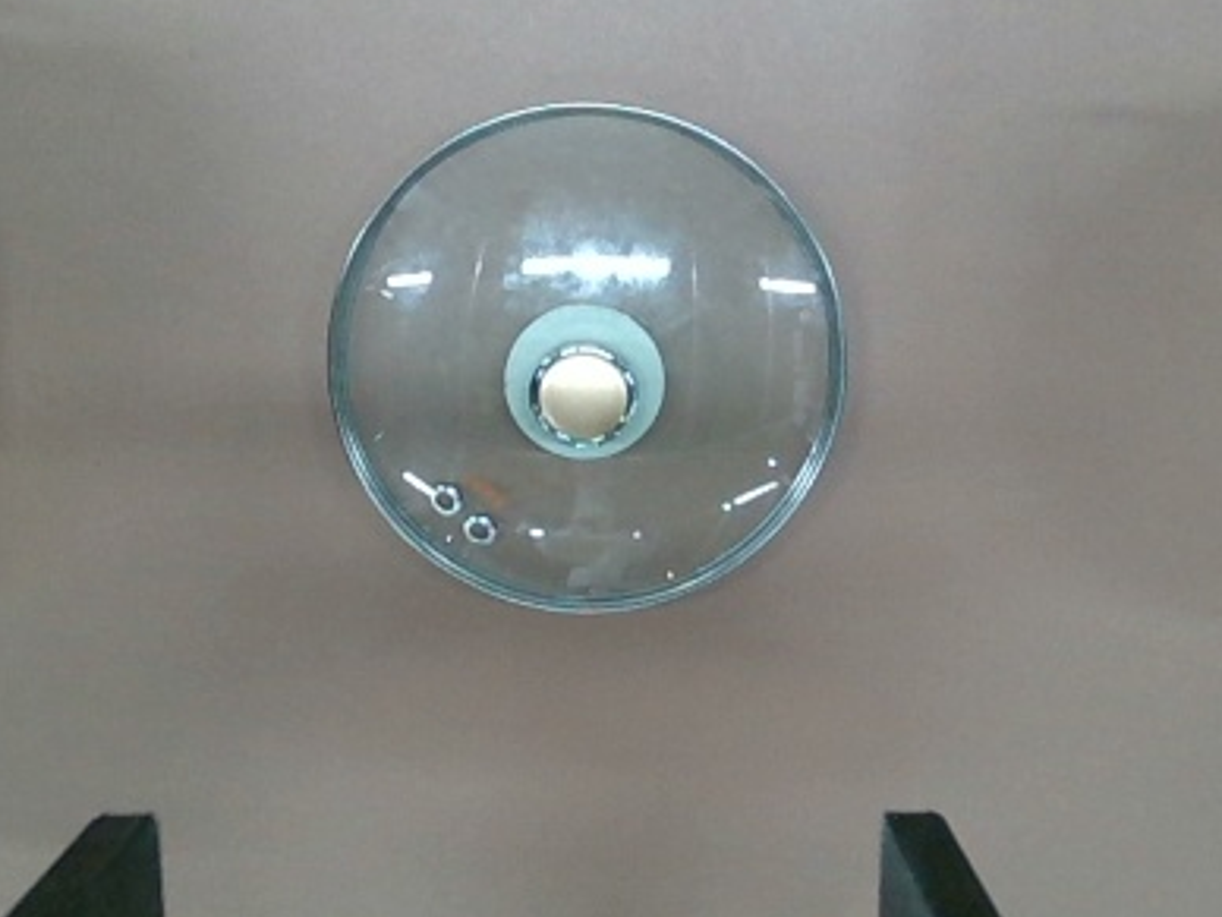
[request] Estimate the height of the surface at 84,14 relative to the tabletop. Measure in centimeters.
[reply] 0.0 centimeters
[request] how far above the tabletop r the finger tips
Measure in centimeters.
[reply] 41.0 centimeters
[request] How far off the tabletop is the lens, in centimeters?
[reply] 55.9 centimeters
